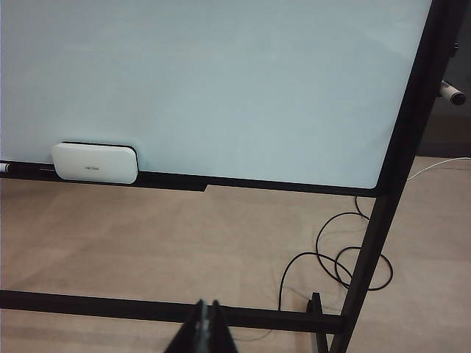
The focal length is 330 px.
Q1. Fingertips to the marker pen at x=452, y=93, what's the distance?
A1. 44.3cm

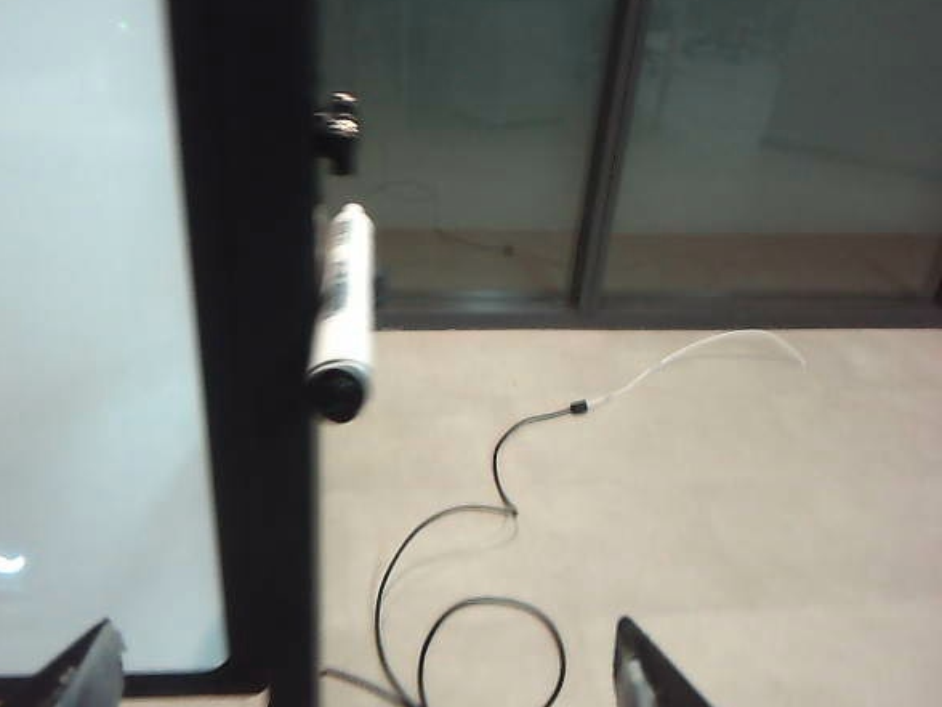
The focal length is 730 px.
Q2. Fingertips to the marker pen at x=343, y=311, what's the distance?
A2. 12.3cm

